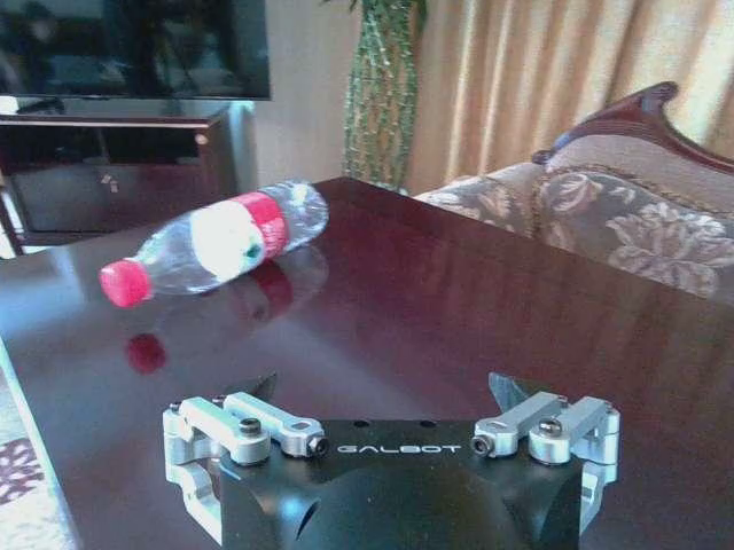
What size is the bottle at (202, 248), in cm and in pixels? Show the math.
True size ~ 20.3 cm
Opposite edges: (107, 296), (317, 192)
Size in the image = sqrt((317 - 107)**2 + (296 - 192)**2) = 234 px
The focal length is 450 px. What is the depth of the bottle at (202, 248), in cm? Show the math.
Distance = focal length * true size / size in the image = 450 * 20.3 / 234 = 39.0 cm
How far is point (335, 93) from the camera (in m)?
2.68
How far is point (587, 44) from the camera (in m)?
1.86
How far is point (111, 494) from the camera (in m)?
0.21
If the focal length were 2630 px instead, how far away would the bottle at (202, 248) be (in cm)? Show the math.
Distance = focal length * true size / size in the image = 2630 * 20.3 / 234 = 228.2 cm
